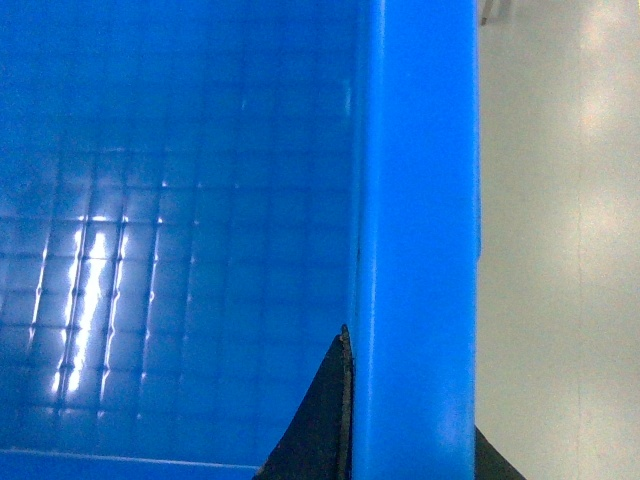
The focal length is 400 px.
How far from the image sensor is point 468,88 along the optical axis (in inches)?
2.52

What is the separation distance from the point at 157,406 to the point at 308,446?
180mm

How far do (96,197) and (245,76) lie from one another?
109 millimetres

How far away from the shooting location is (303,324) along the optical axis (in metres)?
0.210

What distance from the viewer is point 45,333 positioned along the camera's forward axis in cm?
21.9

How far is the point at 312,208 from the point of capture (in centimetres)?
21.8

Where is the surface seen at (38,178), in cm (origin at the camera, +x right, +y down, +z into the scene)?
(-16.7, -4.0, 23.0)

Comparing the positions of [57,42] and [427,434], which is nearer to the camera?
[427,434]

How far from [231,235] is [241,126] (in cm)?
6.3

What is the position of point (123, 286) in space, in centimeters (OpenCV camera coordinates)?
(-11.0, 2.1, 21.6)

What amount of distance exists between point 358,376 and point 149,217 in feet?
0.631

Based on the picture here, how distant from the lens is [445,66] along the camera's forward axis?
6.5 centimetres

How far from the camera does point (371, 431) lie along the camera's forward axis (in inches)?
2.40

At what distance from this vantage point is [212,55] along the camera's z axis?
0.761 ft

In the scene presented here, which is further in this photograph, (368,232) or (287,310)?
(287,310)

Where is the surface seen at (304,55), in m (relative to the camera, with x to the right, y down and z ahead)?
(-0.013, -0.109, 0.227)

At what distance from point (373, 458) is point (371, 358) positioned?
0.015 m

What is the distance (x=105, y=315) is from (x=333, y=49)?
194 mm

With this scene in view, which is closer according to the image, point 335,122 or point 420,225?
point 420,225

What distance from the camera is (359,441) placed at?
61 millimetres

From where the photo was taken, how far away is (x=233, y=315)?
21.3 centimetres
